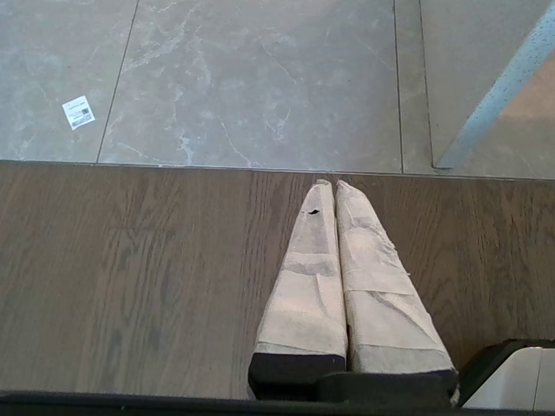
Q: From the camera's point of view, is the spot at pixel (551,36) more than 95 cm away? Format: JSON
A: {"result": false}
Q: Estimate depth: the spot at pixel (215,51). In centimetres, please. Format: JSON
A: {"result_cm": 89.6}
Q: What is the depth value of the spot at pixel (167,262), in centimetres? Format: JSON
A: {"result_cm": 72.0}
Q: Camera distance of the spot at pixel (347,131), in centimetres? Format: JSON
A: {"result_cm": 79.8}
